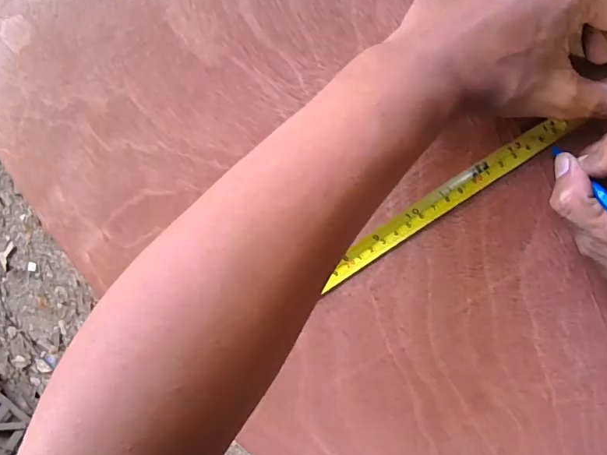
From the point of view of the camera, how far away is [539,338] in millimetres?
300

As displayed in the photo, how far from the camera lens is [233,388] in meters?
0.168

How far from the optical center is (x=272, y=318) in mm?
170

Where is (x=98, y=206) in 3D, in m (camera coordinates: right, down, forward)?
(-0.160, -0.020, 0.347)

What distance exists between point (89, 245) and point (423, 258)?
0.258m

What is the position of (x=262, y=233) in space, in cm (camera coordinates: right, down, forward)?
(-1.4, 0.2, 16.8)

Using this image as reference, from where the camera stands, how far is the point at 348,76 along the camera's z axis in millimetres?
220

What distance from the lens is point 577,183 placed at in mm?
225

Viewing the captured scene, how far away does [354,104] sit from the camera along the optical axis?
0.202 meters

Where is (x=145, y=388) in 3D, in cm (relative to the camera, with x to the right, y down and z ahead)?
(-5.2, 4.8, 14.0)

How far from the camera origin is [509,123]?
26.1 centimetres

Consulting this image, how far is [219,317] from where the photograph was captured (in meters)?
0.156

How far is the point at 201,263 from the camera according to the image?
16.0cm
